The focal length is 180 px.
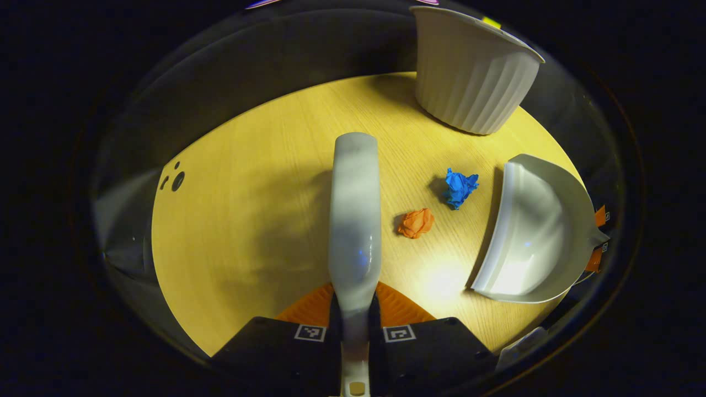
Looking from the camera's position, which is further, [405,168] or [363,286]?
[405,168]

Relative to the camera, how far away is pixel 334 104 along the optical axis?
0.812 ft

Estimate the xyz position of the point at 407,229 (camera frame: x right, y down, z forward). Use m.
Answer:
(0.055, 0.031, 0.170)

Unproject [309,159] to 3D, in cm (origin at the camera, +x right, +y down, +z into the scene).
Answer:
(-5.4, -6.1, 20.8)

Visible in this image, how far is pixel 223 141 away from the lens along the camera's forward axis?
0.746ft

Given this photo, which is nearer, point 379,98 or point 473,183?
point 473,183

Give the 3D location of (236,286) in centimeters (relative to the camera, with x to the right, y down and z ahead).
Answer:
(-14.3, 11.6, 15.8)

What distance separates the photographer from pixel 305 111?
242 mm

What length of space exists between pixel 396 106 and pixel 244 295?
1.257 ft

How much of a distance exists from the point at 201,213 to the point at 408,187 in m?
0.29

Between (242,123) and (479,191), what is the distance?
1.291 ft

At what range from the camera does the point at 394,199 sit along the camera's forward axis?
19.2 centimetres

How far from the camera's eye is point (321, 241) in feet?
0.58

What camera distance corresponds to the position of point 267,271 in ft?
0.54

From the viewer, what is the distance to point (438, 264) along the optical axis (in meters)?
0.16

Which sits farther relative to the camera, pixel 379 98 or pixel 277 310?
pixel 379 98

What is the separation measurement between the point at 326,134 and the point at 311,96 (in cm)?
11.6

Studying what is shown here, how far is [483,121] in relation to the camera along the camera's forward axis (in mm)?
179

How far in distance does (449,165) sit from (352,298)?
0.21 m

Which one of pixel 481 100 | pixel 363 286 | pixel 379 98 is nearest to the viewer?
pixel 363 286

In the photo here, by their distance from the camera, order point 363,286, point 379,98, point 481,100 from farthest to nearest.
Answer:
point 379,98, point 481,100, point 363,286

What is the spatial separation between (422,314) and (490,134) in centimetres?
34.1

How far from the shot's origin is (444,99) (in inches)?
7.22
